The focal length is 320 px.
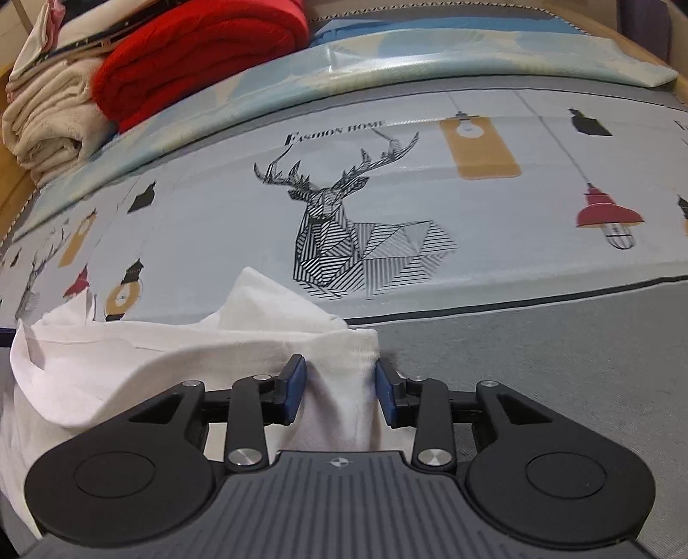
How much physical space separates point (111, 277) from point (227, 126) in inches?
11.65

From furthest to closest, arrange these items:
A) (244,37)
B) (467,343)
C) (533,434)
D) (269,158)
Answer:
(244,37)
(269,158)
(467,343)
(533,434)

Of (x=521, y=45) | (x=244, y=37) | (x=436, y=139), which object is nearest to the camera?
(x=436, y=139)

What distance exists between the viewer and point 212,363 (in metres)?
0.16

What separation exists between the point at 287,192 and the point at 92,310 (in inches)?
10.49

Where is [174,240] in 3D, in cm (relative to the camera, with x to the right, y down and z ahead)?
(-18.4, -5.3, 31.4)

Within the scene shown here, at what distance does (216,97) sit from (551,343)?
685mm

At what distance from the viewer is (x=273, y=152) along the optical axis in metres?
0.36

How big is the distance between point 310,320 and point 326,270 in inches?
2.76

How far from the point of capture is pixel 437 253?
0.22 m

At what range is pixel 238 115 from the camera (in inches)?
17.29

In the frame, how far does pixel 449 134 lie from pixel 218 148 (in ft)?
1.03

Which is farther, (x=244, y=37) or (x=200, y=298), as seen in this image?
(x=244, y=37)

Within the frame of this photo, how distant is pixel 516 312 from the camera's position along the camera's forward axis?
181 mm

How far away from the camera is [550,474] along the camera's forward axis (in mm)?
45

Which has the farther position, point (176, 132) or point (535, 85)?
point (176, 132)

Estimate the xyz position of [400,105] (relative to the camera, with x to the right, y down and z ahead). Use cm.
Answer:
(7.3, -23.1, 35.3)

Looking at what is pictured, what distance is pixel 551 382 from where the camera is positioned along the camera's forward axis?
0.15 meters

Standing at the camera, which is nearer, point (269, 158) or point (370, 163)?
point (370, 163)

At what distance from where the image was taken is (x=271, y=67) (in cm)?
53.7

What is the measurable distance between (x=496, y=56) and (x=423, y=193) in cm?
37.4

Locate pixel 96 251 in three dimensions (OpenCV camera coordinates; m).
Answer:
(-0.360, -0.053, 0.365)

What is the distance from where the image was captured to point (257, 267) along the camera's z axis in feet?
0.84
